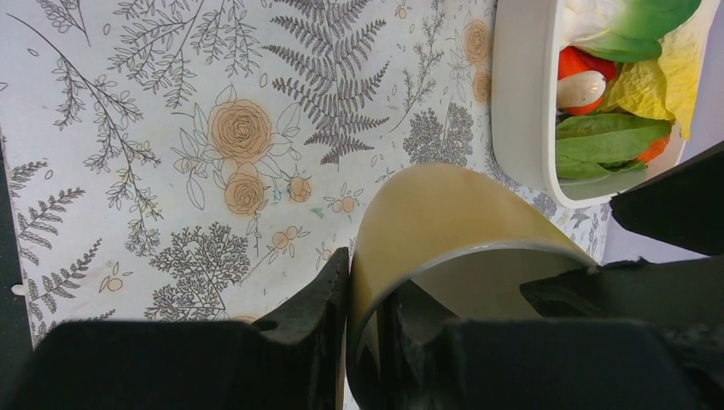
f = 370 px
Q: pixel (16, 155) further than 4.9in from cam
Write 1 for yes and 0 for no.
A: 1
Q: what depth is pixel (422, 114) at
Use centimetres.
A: 32.0cm
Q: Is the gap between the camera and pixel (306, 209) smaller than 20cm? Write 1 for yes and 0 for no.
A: 0
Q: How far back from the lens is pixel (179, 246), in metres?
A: 0.227m
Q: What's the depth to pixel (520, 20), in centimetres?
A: 31.1cm
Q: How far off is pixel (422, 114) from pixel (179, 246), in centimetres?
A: 21.6cm
